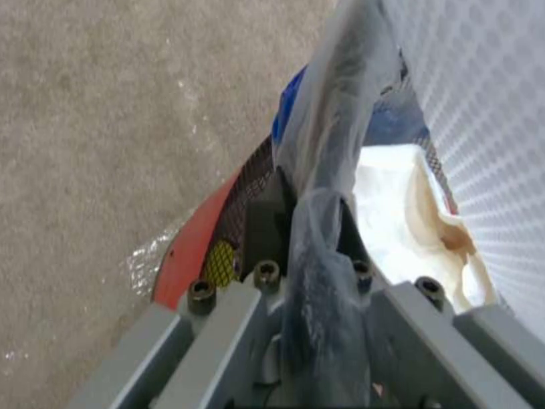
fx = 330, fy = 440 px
The distance from the surface at (473, 98) to the surface at (7, 383) is forty centimetres.
Looking through the camera, the surface at (71, 193) is about thirty-seven centimetres away.
Of the surface at (7, 383) and the surface at (65, 226), the camera is closer to the surface at (7, 383).
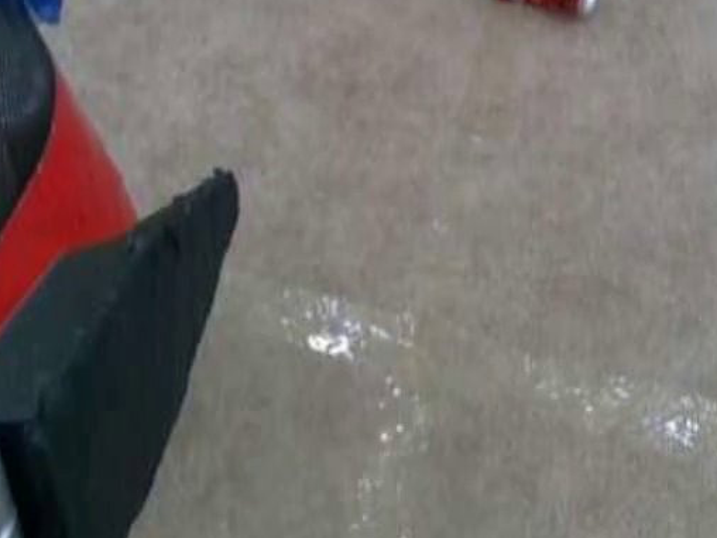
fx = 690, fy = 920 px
The distance from the surface at (645, 239) to the surface at (638, 215) is two centimetres.
Looking through the camera, the surface at (611, 407) is about forty-nine centimetres away.
Of the surface at (26, 65) and the surface at (638, 215), the camera is closer to the surface at (26, 65).
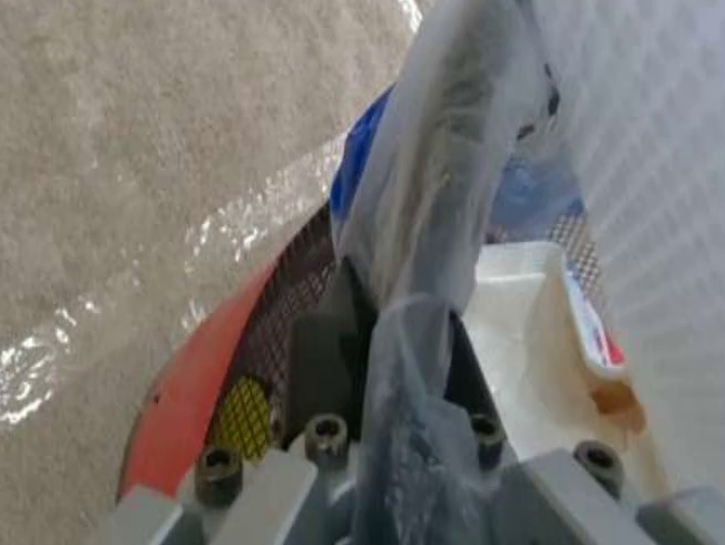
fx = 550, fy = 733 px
The distance from the surface at (35, 378) to the surface at (374, 37) is fifty-seven centimetres.
Looking through the camera, the surface at (410, 230) is about twelve centimetres away.
Of the surface at (450, 299) and the surface at (374, 37), the camera is closer to the surface at (450, 299).
